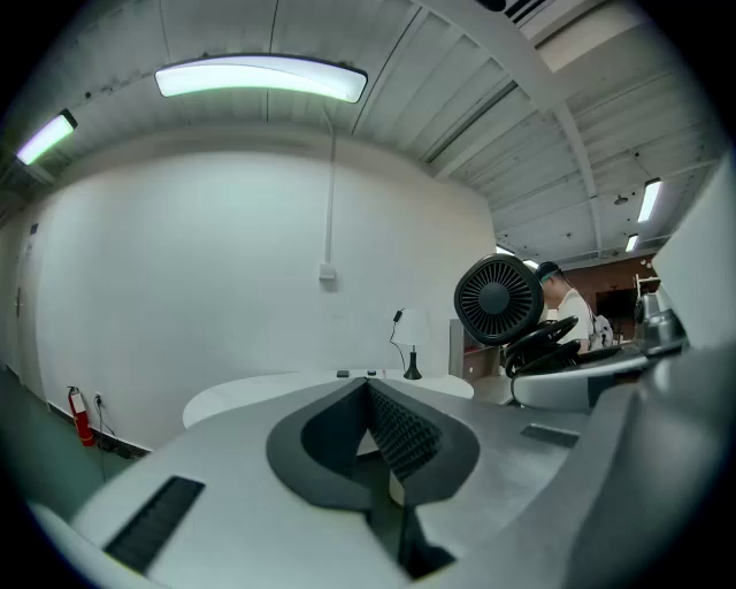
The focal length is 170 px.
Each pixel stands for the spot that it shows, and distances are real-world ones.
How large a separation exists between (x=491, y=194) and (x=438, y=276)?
1.711m

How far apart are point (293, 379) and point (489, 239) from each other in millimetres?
2167

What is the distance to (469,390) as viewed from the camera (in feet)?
2.182

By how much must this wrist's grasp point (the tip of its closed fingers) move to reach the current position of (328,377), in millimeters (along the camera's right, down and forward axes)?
(-218, 384, 733)

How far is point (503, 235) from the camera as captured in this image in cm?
271.2

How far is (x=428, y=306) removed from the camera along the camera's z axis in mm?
1226

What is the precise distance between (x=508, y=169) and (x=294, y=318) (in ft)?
8.571

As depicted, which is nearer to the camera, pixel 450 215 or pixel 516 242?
pixel 450 215

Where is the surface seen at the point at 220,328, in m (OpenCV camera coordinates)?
(-0.783, 0.180, 0.745)

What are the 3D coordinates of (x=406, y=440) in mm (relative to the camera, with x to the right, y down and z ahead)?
(18, 71, 68)

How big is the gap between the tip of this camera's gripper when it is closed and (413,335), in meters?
0.703

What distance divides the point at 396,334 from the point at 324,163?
119.6 cm

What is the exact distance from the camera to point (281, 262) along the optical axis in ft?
2.922

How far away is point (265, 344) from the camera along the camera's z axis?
2.725 feet

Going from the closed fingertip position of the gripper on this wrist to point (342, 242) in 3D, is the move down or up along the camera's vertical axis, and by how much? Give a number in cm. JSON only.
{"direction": "up", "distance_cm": 37.3}

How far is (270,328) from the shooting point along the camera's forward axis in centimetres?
85.0

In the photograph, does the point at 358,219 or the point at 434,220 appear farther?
the point at 434,220

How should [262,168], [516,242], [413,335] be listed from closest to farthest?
1. [413,335]
2. [262,168]
3. [516,242]

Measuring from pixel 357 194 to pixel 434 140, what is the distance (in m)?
1.016

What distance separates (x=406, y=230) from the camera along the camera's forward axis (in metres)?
1.204

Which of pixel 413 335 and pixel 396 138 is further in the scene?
pixel 396 138

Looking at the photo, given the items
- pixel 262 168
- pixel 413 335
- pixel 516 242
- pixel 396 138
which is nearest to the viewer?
pixel 413 335

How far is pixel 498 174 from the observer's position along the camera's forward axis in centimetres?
150.9

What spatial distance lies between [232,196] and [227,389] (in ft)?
3.435

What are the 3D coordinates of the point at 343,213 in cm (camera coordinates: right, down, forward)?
(-16.1, -51.7, 104.0)

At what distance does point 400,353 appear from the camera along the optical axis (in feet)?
3.667

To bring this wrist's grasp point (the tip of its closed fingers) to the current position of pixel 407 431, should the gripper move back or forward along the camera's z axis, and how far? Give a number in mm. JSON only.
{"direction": "back", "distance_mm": 41}
